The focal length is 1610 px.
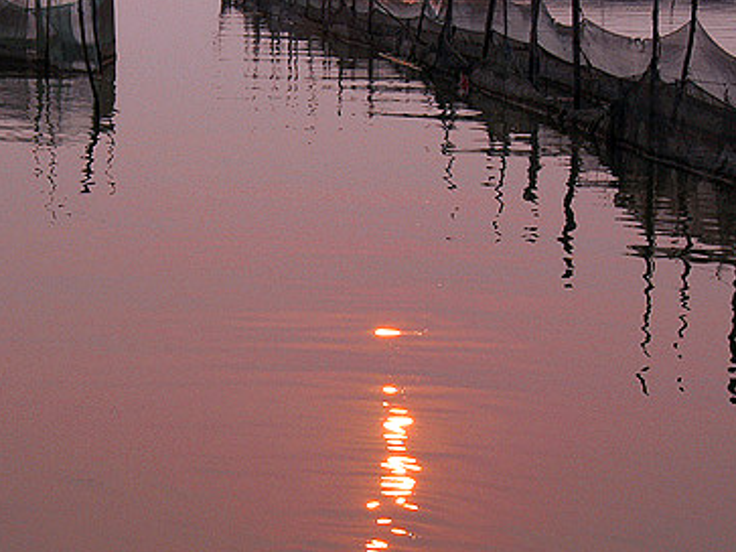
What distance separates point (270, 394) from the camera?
945 cm

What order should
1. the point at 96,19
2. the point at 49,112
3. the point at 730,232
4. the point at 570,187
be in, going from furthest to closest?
the point at 96,19, the point at 49,112, the point at 570,187, the point at 730,232

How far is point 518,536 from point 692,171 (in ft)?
40.6

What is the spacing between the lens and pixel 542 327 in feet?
37.7

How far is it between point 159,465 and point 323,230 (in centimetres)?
730

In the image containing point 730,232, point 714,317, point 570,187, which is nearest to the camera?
point 714,317

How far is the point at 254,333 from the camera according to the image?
1094 cm

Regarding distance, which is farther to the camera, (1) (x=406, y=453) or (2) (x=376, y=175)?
(2) (x=376, y=175)

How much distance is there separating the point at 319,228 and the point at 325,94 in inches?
574

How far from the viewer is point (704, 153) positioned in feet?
61.5

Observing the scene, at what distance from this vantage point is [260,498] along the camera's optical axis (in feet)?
25.3

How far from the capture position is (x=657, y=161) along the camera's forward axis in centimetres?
2010

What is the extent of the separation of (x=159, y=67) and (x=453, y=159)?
655 inches

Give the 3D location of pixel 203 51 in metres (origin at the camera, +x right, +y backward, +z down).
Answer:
(-4.32, -42.33, -5.89)

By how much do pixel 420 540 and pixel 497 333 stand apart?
4.18 m

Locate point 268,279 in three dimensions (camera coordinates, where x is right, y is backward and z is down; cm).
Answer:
(-79, -1282, 2)

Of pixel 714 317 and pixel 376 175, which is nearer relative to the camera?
pixel 714 317

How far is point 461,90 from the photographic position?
96.6 feet

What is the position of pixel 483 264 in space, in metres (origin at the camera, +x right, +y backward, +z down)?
(0.98, -13.77, -0.09)

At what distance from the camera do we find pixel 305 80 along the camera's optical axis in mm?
32817

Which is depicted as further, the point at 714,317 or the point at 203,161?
the point at 203,161

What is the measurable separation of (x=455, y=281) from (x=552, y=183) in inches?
239

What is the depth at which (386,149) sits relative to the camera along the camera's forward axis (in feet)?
70.7
